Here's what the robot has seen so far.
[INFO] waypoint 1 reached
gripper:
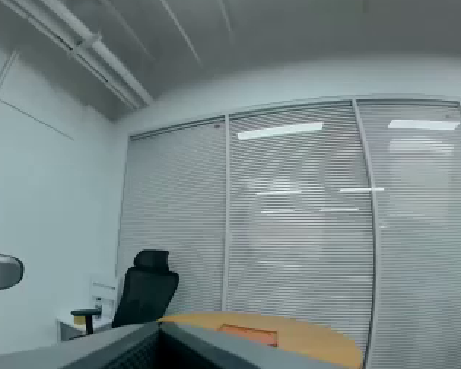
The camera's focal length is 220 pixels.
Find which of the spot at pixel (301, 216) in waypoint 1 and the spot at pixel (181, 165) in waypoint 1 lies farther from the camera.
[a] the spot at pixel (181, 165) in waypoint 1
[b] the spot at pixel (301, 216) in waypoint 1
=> a
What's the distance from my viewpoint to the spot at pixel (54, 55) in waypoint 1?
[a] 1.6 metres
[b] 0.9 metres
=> a
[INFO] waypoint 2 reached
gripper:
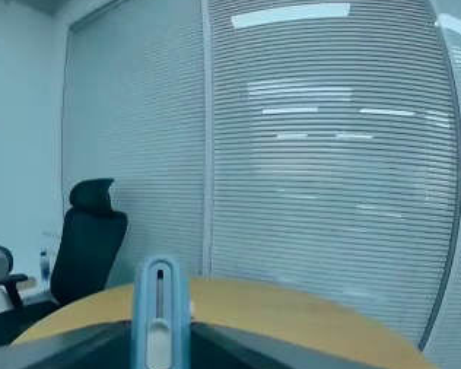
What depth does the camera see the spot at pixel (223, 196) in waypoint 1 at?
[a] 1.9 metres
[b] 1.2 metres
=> a
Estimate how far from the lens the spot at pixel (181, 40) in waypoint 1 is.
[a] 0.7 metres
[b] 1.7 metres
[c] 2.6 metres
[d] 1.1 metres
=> c
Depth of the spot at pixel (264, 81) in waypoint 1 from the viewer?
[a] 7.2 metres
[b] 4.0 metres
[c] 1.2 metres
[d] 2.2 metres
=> d
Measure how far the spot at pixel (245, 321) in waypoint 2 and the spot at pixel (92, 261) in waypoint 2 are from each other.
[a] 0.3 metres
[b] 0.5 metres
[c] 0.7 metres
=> c
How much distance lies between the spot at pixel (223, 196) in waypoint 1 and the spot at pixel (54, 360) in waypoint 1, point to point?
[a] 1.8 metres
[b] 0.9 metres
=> a
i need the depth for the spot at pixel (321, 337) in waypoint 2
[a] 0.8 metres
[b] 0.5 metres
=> b
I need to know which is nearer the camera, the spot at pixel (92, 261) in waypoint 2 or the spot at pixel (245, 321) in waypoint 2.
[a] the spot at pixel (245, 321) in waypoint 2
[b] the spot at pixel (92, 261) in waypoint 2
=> a
